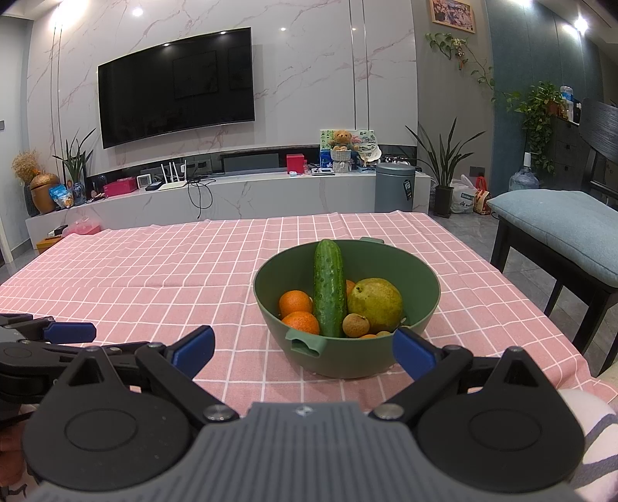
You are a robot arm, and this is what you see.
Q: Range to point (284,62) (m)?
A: 1.68
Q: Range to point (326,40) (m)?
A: 1.62
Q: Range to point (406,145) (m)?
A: 2.01
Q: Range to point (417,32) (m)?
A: 1.60
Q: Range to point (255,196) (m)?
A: 1.86
